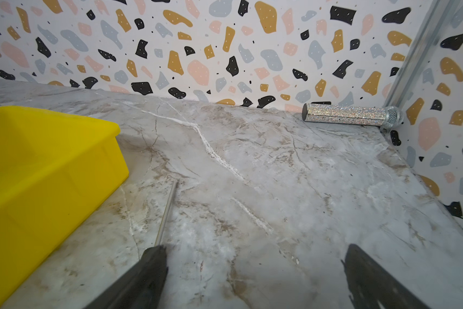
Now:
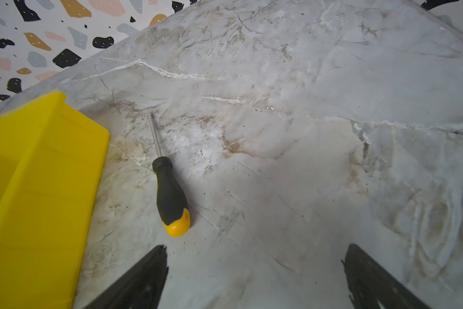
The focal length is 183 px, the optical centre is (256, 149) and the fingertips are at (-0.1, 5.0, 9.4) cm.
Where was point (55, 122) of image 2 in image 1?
[90, 150]
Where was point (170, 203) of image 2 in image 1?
out of view
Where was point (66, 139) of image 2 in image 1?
[86, 169]
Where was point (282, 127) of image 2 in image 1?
[301, 298]
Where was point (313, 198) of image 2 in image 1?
out of view
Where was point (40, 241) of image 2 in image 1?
out of view
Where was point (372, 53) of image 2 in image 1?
[419, 265]
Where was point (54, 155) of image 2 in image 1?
[62, 182]
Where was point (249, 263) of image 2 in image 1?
out of view
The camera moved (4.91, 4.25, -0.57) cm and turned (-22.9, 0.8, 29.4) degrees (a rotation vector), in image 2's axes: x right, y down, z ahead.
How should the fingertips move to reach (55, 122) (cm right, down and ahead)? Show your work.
In image 1: (90, 150)
Lens distortion: small
With the camera's turn undone = (90, 150) rotated by (22.9, -0.8, -29.4) degrees = (92, 162)
Parallax in y = 162 - 122 = 40 px
Pixels from centre = 162 - 149 = 13 px
Depth = (focal length * move down - pixels from centre * move ahead) / parallax = (183 * 4.25 - 13 * (-0.57)) / 40 = (777.75 - (-7.41)) / 40 = 785.16 / 40 = 19.6 cm
Right of the camera ≈ -21.7 cm
Down from the camera ≈ -2.7 cm
From the fingertips = (right, down, depth) - fingertips = (-21.7, -2.7, 19.6) - (-0.1, 5.0, 9.4) = (-21.6, -7.7, 10.2) cm
Would the fingertips close on that exact spot? no
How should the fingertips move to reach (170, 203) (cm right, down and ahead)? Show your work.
In image 1: out of view, so can't triangulate
Estimated depth ≈ 17.5 cm
Right of the camera ≈ -8.3 cm
Down from the camera ≈ 4.8 cm
From the fingertips = (right, down, depth) - fingertips = (-8.3, 4.8, 17.5) - (-0.1, 5.0, 9.4) = (-8.2, -0.2, 8.1) cm
Would the fingertips close on that exact spot? no
